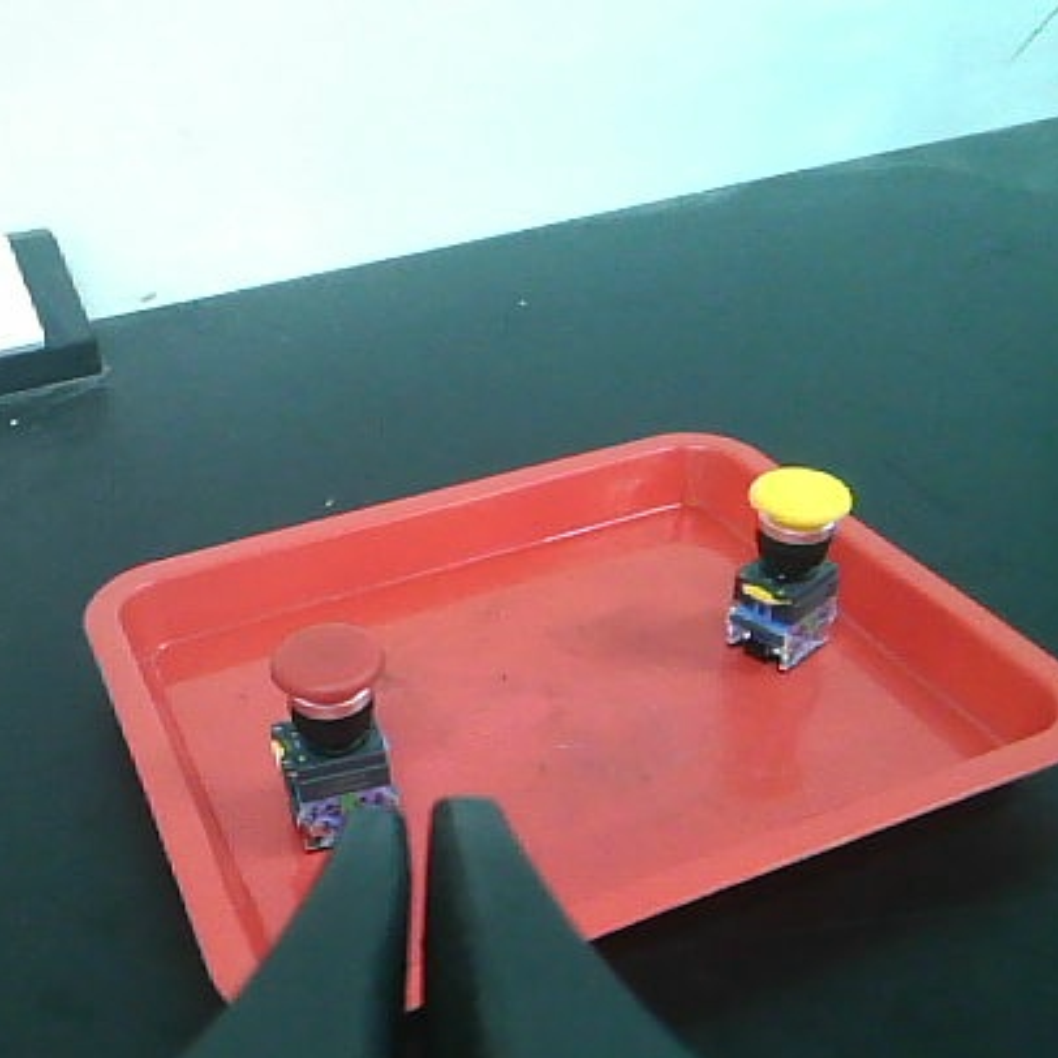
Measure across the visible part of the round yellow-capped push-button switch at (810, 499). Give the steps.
Physical span ≈ 3.9 cm
Opposite edges: (749, 499), (850, 499)
Apparent span = 850 − 749 = 101 px
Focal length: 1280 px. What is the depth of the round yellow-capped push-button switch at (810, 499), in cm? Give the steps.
Distance = focal length × physical span / apparent span = 1280 × 3.9 / 101 = 49.4 cm
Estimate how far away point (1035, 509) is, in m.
0.64
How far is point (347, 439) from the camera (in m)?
0.73
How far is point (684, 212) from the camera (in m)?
1.02
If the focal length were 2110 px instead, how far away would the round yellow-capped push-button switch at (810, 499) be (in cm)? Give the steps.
Distance = focal length × physical span / apparent span = 2110 × 3.9 / 101 = 81.5 cm
